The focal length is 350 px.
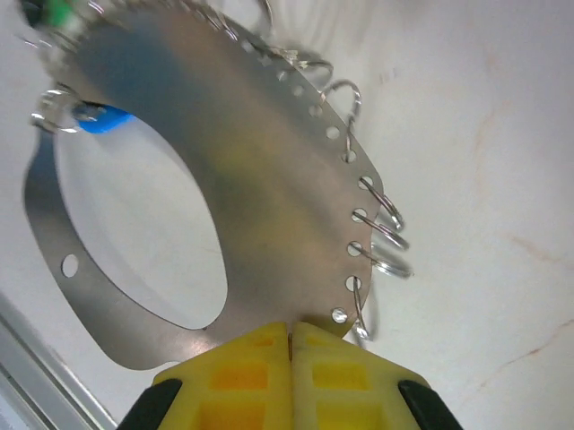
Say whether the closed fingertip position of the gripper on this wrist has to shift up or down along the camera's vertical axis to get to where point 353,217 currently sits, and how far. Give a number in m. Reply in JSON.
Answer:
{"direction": "up", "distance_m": 0.033}

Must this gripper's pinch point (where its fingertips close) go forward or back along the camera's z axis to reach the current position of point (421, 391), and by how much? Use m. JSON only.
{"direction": "back", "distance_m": 0.033}

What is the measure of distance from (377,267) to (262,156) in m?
0.064

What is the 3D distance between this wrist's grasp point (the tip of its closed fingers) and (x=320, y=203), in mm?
58

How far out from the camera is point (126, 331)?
18.2 centimetres

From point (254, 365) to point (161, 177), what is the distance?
4.55 inches

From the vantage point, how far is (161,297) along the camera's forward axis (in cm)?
17.4

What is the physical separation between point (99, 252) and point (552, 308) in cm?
20.1

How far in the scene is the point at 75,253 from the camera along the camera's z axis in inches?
7.29

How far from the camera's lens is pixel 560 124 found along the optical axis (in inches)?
4.60

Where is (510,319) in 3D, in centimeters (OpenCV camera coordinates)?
(8.5, 3.9, 13.1)

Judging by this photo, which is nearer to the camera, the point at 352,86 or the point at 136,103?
the point at 352,86

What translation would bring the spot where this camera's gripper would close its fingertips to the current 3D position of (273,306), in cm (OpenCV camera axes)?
(-0.6, 0.4, 5.2)

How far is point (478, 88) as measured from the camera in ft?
0.399

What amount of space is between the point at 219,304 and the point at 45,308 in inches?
4.45

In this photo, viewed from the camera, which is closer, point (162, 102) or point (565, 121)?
point (565, 121)

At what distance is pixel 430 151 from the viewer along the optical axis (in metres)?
0.129

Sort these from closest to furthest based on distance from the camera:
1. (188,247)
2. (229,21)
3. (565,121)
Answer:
(565,121)
(229,21)
(188,247)

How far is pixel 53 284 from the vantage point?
7.66 inches

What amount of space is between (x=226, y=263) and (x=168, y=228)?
0.035 meters

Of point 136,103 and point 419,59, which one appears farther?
point 136,103

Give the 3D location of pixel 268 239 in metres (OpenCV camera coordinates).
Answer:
(-0.007, 0.010, 0.145)

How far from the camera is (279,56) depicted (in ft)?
0.445

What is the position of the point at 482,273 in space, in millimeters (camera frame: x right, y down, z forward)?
(74, 22, 131)

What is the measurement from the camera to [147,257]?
0.173 meters

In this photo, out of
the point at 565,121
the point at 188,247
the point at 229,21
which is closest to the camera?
the point at 565,121
